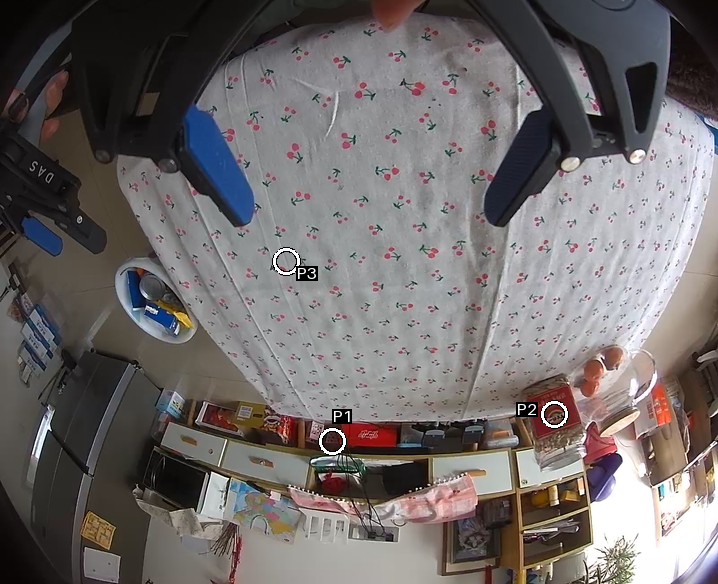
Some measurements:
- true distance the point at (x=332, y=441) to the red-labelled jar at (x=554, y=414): 117.6 cm
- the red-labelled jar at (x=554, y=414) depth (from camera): 34.2 cm
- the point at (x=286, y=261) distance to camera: 27.7 cm
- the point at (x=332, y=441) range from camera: 127.1 cm
